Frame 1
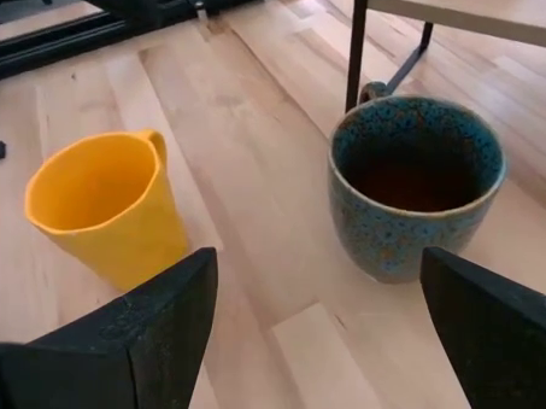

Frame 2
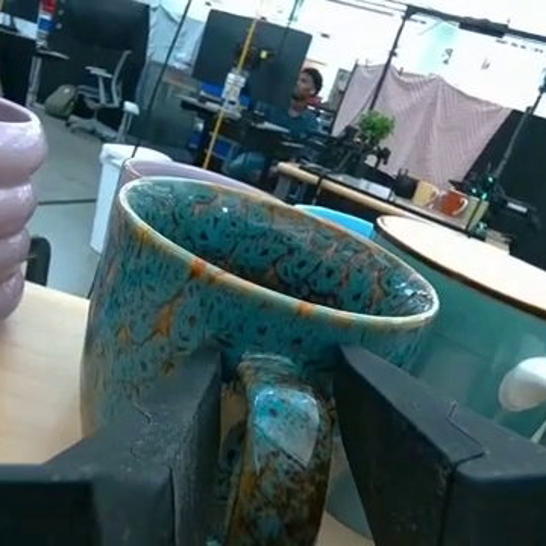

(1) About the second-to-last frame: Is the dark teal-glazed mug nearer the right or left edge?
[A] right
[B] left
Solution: [A]
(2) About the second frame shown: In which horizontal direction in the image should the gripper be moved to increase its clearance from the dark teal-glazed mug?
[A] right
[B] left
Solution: [A]
